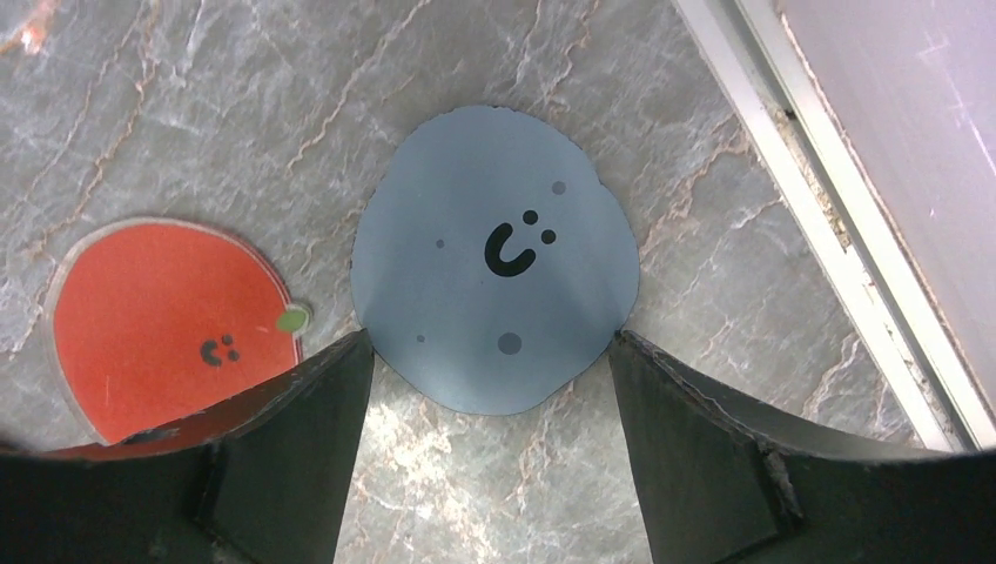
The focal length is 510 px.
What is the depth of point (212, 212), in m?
0.150
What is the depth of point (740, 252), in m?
0.147
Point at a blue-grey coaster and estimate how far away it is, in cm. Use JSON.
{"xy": [496, 273], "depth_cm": 14.6}
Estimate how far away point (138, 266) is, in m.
0.153
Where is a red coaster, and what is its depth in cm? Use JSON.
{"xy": [167, 296], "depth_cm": 15.5}
